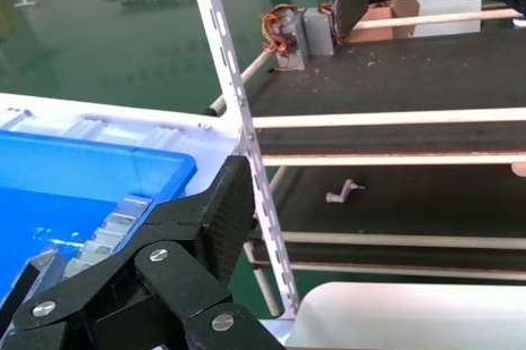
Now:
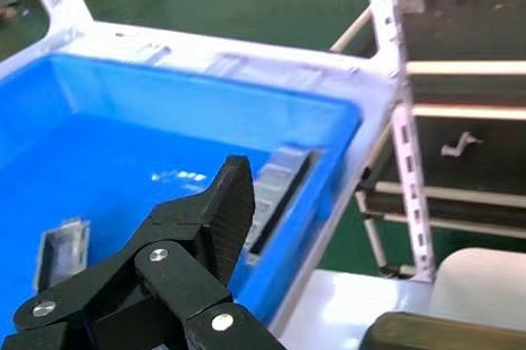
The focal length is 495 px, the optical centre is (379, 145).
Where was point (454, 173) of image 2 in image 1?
[337, 219]
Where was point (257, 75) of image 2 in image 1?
[119, 134]
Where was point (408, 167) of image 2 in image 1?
[263, 211]
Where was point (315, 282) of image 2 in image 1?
hidden
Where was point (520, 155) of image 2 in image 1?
[398, 197]
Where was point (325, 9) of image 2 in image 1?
hidden
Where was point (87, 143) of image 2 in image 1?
out of view
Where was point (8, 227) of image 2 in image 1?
out of view
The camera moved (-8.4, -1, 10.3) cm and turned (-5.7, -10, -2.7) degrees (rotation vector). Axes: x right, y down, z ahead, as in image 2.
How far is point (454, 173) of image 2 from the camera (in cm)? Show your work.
Match in image 1: (337, 219)
Lens distortion: small
Corrected for the turn = (337, 219) rotated by (5.7, 10, 2.7) degrees = (421, 169)
Disparity in x = 421 - 454 = -33 px
Pixels from centre = 421 - 379 = 42 px
Depth = (focal length * move right - pixels from centre * move ahead) / disparity = (495 * (-8.4) - 42 * 10.3) / (-33) = (-4158 - 432.6) / (-33) = -4590.6 / (-33) = 139.1 cm
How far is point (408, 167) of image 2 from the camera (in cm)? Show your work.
Match in image 1: (263, 211)
Lens distortion: small
Corrected for the turn = (263, 211) rotated by (5.7, 10, 2.7) degrees = (350, 157)
Disparity in x = 350 - 408 = -58 px
Pixels from centre = 350 - 379 = -29 px
Depth = (focal length * move right - pixels from centre * move ahead) / disparity = (495 * (-8.4) - (-29) * 10.3) / (-58) = (-4158 - (-298.7)) / (-58) = -3859.3 / (-58) = 66.5 cm
